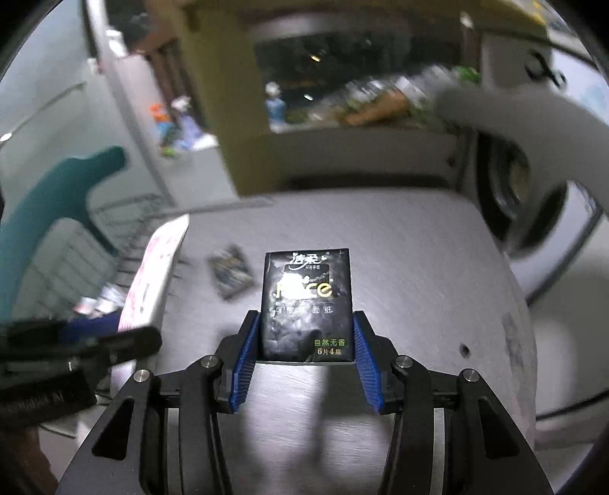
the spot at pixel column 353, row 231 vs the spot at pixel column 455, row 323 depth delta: 10.4 cm
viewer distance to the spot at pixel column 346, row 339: 10.6 cm
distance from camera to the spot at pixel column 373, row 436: 15.7 cm
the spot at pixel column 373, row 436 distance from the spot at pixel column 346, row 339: 13.8 cm
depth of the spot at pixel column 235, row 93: 47.0 cm
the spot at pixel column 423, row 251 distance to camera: 27.3 cm
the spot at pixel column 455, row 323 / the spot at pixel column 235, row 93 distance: 64.7 cm
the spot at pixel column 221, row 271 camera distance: 27.7 cm
